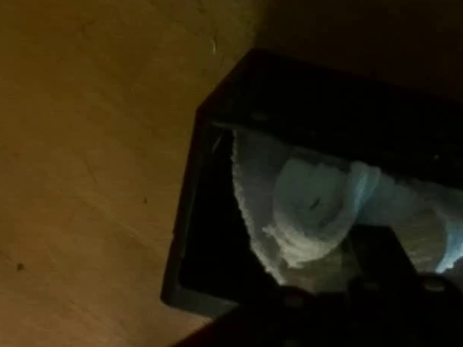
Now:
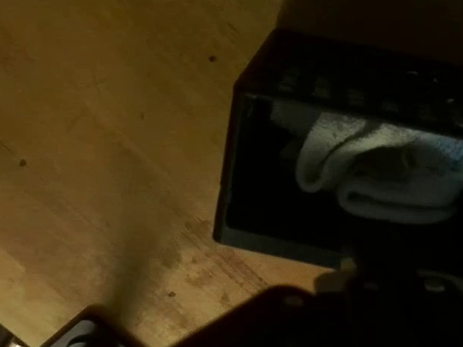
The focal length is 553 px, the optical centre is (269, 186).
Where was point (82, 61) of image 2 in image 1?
[72, 149]
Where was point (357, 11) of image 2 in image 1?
[371, 57]
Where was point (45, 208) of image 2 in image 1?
[50, 312]
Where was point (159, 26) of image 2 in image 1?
[152, 101]
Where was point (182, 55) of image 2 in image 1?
[180, 129]
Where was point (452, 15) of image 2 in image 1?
out of view
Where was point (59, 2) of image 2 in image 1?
[40, 89]
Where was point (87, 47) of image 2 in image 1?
[76, 134]
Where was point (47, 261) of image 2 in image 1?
out of view
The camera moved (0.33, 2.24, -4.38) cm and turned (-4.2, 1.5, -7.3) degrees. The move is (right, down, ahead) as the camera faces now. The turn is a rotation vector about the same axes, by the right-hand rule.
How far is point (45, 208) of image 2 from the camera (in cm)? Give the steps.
Same point in image 1: (50, 312)
Lens distortion: small
With the camera's turn undone = (50, 312) rotated by (4.2, -1.5, 7.3) degrees = (24, 242)
Disparity in y = 242 − 208 = 34 px
Pixels from centre = 242 − 186 = 56 px
Depth = (focal length × move down − pixels from centre × move ahead) ÷ disparity = (553 × 2.24 − 56 × (-4.38)) ÷ 34 = (1238.72 − (-245.28)) ÷ 34 = 1484 ÷ 34 = 43.6 cm
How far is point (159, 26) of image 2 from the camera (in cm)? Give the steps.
Same point in image 1: (152, 101)
Lens distortion: small
With the camera's turn undone = (152, 101) rotated by (4.2, -1.5, 7.3) degrees = (150, 43)
Disparity in y = 43 − 26 = 17 px
Pixels from centre = 43 − 186 = -143 px
Depth = (focal length × move down − pixels from centre × move ahead) ÷ disparity = (553 × 2.24 − (-143) × (-4.38)) ÷ 17 = (1238.72 − 626.34) ÷ 17 = 612.38 ÷ 17 = 36.0 cm
